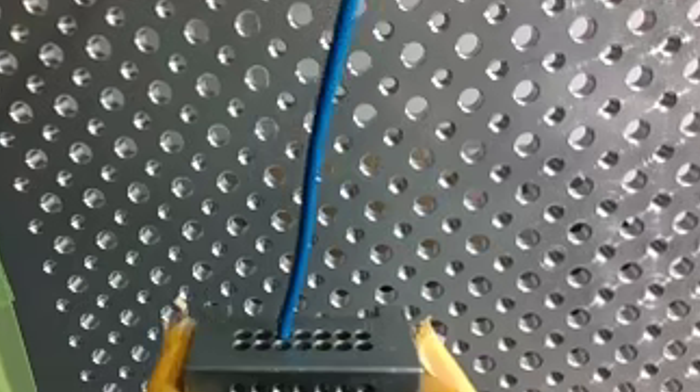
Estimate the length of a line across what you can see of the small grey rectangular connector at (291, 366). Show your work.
Physical size ≈ 4.1 cm
Edges: (187, 362), (421, 371)
Size in pixels = √((421 - 187)² + (371 - 362)²) = 234 px
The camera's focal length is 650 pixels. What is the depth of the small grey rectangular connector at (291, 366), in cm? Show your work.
Distance from the camera = focal length · physical size / size in pixels = 650 · 4.1 / 234 = 11.4 cm
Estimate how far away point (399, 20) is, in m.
0.241
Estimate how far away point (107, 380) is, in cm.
32.3
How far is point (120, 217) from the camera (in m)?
0.288
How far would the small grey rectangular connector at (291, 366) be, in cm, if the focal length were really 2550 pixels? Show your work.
Distance from the camera = focal length · physical size / size in pixels = 2550 · 4.1 / 234 = 44.7 cm
